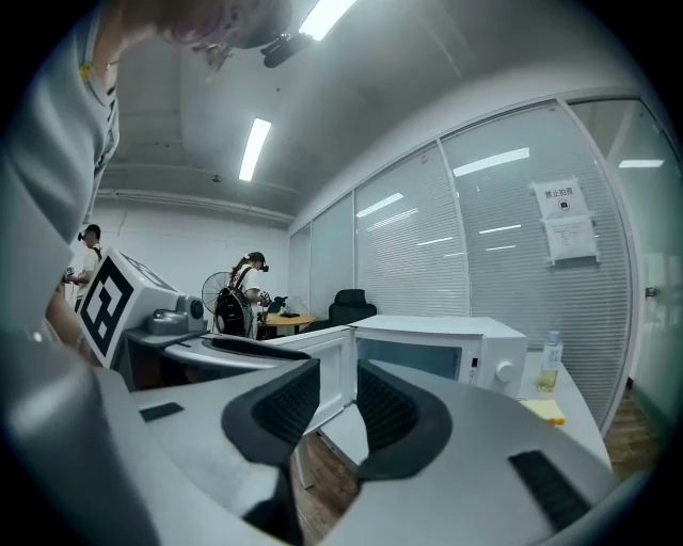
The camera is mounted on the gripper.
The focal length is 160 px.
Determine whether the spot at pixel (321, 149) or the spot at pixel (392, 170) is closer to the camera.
The spot at pixel (392, 170)
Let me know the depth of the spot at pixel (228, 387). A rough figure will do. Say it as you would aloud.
Fifty-three millimetres
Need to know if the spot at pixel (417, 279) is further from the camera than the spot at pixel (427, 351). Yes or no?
Yes
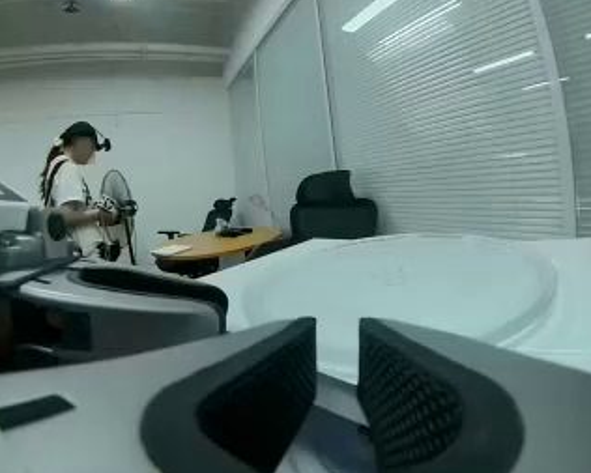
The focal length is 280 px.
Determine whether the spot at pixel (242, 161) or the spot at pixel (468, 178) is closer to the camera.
The spot at pixel (468, 178)
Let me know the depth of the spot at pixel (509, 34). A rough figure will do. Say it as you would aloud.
Five hundred eighteen millimetres
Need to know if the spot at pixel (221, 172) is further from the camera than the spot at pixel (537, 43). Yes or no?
Yes
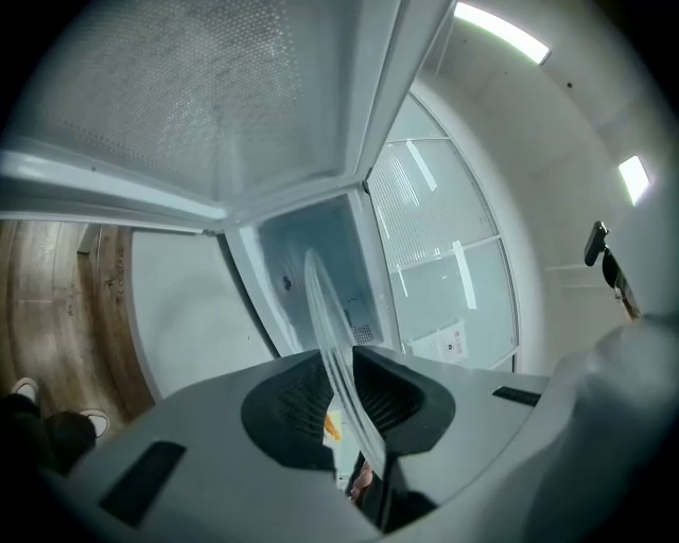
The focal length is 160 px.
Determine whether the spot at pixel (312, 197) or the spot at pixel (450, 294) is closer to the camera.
The spot at pixel (312, 197)
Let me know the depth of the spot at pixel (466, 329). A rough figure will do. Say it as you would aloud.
One thousand nine millimetres
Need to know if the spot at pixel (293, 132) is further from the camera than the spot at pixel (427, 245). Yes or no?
No
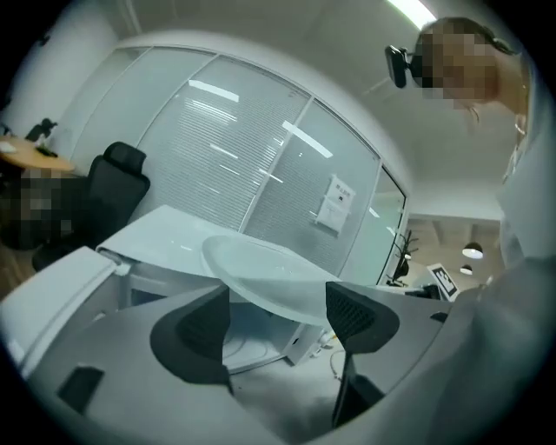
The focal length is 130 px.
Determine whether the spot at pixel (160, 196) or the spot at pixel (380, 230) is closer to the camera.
The spot at pixel (160, 196)
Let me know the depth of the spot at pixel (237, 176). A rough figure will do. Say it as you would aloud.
Eight hundred eighty-six millimetres
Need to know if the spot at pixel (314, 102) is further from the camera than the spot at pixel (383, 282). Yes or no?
No
